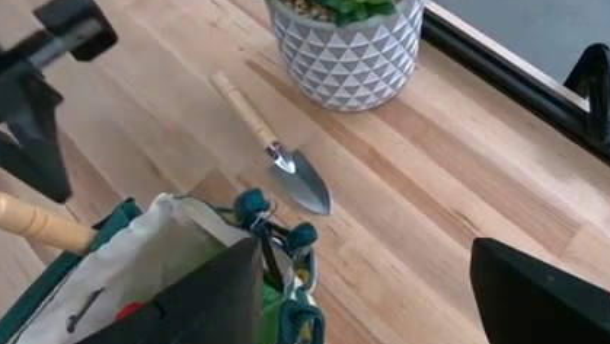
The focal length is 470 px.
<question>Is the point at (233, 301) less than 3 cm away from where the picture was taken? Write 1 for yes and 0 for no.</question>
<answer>0</answer>
